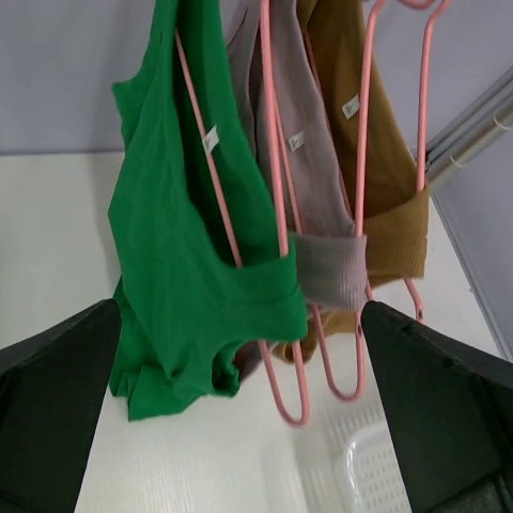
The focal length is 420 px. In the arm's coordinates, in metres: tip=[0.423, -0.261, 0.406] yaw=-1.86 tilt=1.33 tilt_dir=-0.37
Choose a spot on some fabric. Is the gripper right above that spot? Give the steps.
Fabric: at (191, 307)
Going straight down, the gripper lands at: (138, 415)
Offset right in the image ≈ 0.015 m
Offset up in the image ≈ 0.065 m
Image right, in the arm's axes = (cos(yaw), sin(yaw)) = (cos(-1.86), sin(-1.86)) = (-0.285, -0.958)
Image up, in the arm's axes = (-sin(yaw), cos(yaw)) = (0.958, -0.285)
Move = offset right × image right + offset up × image up = 0.015 × (-0.285, -0.958) + 0.065 × (0.958, -0.285) = (0.058, -0.033) m
Target = tip + move = (0.423, -0.261) + (0.058, -0.033) = (0.481, -0.294) m
Distance to move = √(0.058² + (-0.033)²) = 0.067 m
Lined up (within 0.02 m)? 0.067 ≥ 0.02, so no
